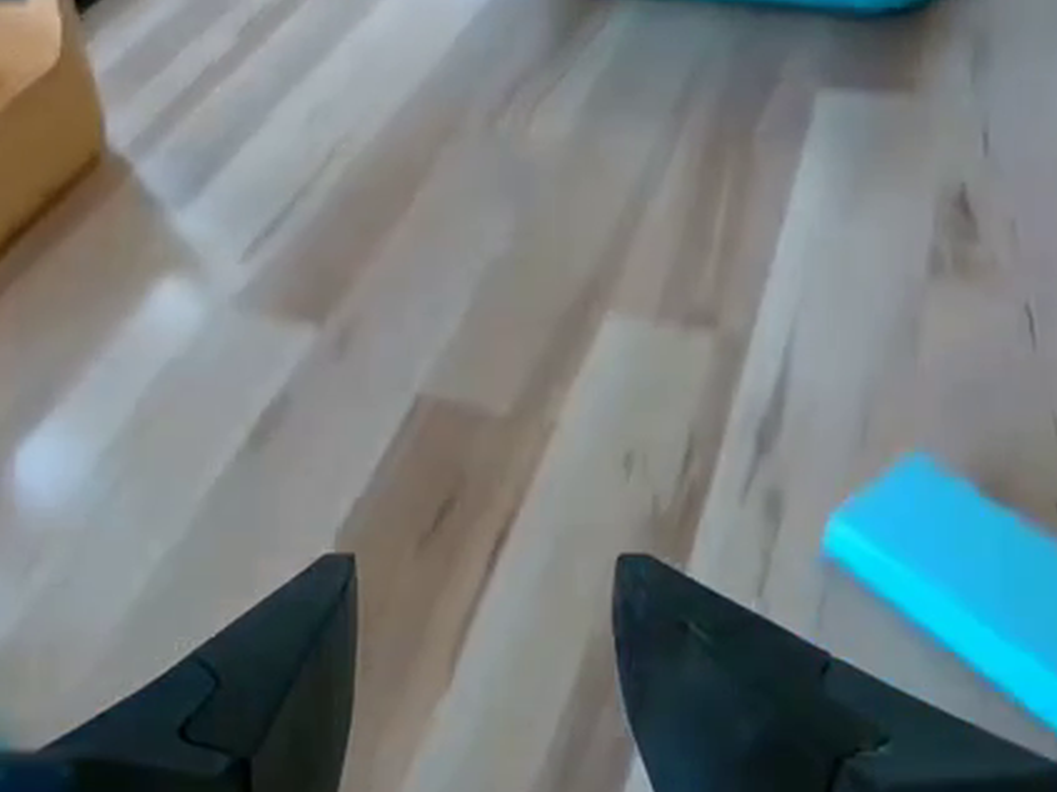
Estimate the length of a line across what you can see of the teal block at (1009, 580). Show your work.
Real span ≈ 3.1 cm
Edges: (955, 650), (1043, 536)
Span in pixels = √((1043 - 955)² + (650 - 536)²) = 144 px
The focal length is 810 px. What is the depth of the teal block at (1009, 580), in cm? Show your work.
Depth = focal length · real span / span in pixels = 810 · 3.1 / 144 = 17.4 cm
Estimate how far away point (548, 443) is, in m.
0.23
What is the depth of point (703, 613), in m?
0.09
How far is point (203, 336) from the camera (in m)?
0.28
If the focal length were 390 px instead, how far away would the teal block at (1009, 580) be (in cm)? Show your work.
Depth = focal length · real span / span in pixels = 390 · 3.1 / 144 = 8.4 cm
